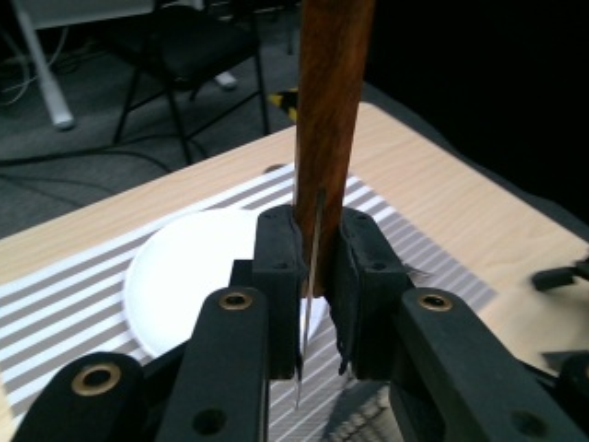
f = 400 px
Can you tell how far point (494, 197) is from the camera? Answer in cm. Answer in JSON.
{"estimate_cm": 55.2}
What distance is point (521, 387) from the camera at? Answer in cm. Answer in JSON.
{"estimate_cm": 5.4}
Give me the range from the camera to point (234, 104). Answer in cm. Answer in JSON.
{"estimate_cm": 180.2}
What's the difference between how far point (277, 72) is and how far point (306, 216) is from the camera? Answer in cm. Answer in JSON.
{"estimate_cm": 191.9}
